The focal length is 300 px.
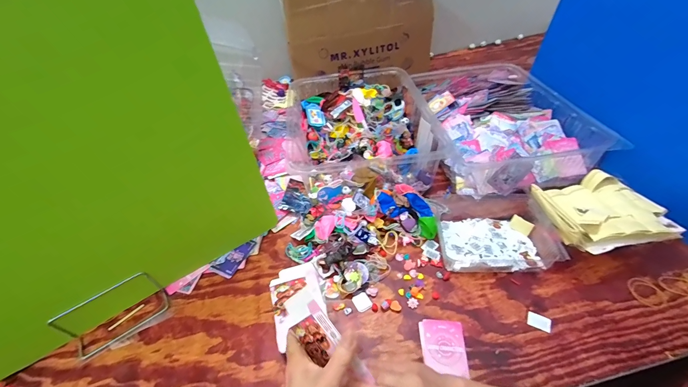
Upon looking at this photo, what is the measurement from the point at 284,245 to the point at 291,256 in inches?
1.54

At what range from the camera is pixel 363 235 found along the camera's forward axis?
0.590 metres

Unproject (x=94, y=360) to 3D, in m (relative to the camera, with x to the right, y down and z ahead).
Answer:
(-0.427, 0.285, 0.509)

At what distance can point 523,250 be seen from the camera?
57.1 cm

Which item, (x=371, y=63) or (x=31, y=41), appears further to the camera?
(x=371, y=63)

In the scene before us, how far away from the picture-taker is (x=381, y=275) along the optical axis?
570 millimetres

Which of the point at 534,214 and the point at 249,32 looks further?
the point at 249,32

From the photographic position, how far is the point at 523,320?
1.611 ft

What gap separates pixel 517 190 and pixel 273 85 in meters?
0.966

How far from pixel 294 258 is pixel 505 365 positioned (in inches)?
15.71

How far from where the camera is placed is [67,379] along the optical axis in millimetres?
487

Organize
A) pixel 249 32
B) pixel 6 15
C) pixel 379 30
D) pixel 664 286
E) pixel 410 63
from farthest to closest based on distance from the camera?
pixel 249 32 → pixel 410 63 → pixel 379 30 → pixel 664 286 → pixel 6 15

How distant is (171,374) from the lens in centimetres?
48.0

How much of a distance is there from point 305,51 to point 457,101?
50.6cm

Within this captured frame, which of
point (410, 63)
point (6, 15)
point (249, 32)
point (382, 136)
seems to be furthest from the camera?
point (249, 32)

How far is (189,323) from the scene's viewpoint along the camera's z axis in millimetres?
536

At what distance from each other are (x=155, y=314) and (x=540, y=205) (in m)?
0.755

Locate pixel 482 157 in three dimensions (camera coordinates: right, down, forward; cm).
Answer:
(31.9, -8.2, 68.5)

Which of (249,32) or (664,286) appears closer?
(664,286)

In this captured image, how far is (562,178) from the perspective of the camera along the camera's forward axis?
64.5cm

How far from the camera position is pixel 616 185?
575 mm

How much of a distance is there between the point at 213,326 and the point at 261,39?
1.128 metres

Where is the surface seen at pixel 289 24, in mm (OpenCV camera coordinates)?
(-168, -518, 914)
